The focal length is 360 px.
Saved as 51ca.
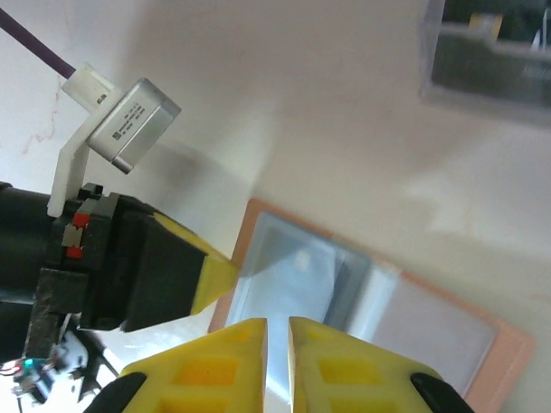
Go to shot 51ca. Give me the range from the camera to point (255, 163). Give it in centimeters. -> 22.7
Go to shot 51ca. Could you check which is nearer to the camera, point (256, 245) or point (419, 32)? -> point (419, 32)
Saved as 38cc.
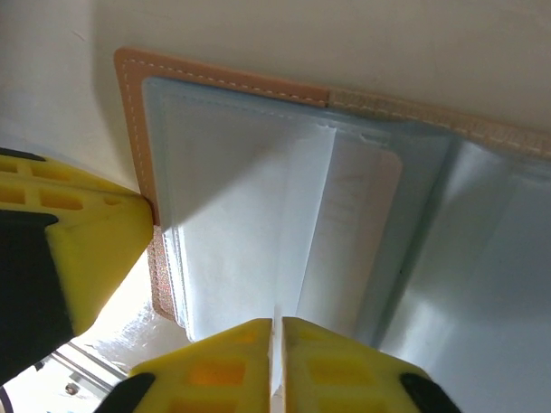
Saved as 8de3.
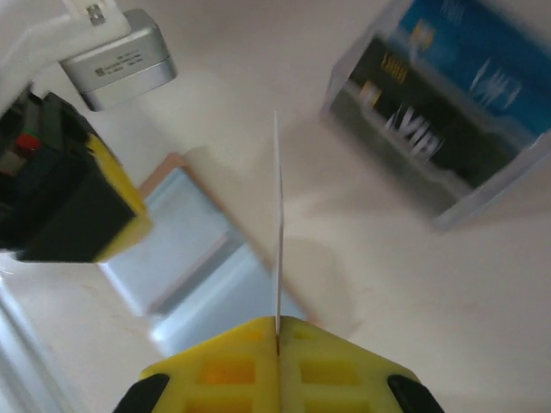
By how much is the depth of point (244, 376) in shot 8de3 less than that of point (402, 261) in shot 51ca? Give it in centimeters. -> 10.8
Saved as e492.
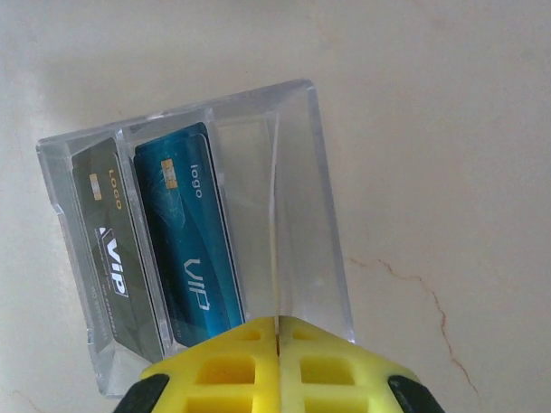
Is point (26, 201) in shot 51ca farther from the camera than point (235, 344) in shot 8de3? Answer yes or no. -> yes
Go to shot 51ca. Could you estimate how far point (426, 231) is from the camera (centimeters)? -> 17.3
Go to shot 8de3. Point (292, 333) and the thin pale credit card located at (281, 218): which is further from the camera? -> thin pale credit card located at (281, 218)
